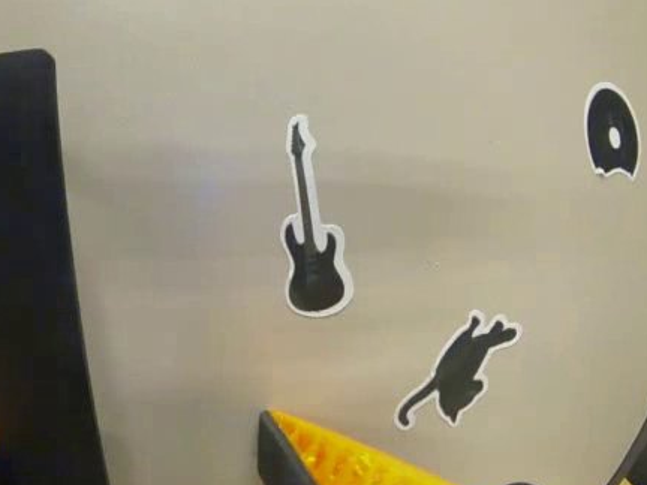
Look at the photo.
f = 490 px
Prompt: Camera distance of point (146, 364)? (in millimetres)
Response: 133

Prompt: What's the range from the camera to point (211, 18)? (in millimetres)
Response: 124

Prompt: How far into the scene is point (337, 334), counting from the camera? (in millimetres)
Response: 150

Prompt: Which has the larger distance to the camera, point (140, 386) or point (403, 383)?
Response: point (403, 383)

